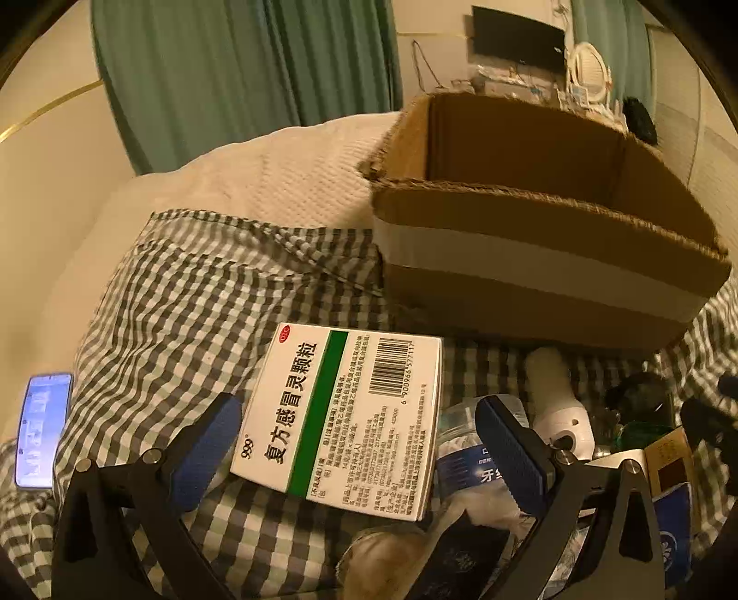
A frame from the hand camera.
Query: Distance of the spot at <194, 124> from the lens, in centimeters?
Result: Estimated at 74.9 centimeters.
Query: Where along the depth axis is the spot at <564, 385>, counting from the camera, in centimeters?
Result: The depth is 15.4 centimeters.
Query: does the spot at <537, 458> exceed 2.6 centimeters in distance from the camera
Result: yes
